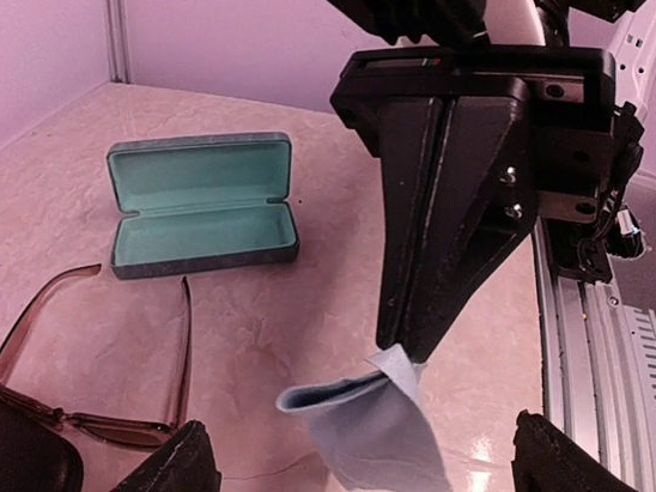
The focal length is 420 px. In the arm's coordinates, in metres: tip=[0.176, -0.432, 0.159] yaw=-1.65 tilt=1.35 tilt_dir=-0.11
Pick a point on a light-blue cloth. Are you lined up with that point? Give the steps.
Light-blue cloth: at (372, 436)
Spot straight below the gripper: below the image
Gap right in the image ≈ 0.006 m
Gap up in the image ≈ 0.016 m
Image right, in the arm's axes = (cos(yaw), sin(yaw)) = (cos(-1.65), sin(-1.65)) = (-0.079, -0.997)
Image up, in the arm's axes = (-sin(yaw), cos(yaw)) = (0.997, -0.079)
Move = gap right * image right + gap up * image up = 0.006 * (-0.079, -0.997) + 0.016 * (0.997, -0.079) = (0.015, -0.007) m
New position = tip + move = (0.176, -0.432) + (0.015, -0.007) = (0.191, -0.439) m
Length of the move = sqrt(0.015^2 + (-0.007)^2) = 0.017 m
Lined up (within 0.02 m)? 0.017 < 0.02, so yes
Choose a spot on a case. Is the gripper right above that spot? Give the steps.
Case: at (202, 198)
Spot straight below the gripper: below the image
Gap right in the image ≈ -0.131 m
Gap up in the image ≈ 0.268 m
Image right, in the arm's axes = (cos(yaw), sin(yaw)) = (cos(-1.65), sin(-1.65)) = (-0.079, -0.997)
Image up, in the arm's axes = (-sin(yaw), cos(yaw)) = (0.997, -0.079)
Move = gap right * image right + gap up * image up = -0.131 * (-0.079, -0.997) + 0.268 * (0.997, -0.079) = (0.278, 0.109) m
New position = tip + move = (0.176, -0.432) + (0.278, 0.109) = (0.454, -0.323) m
Length of the move = sqrt(0.278^2 + 0.109^2) = 0.299 m
Lined up (within 0.02 m)? 0.299 >= 0.02, so no
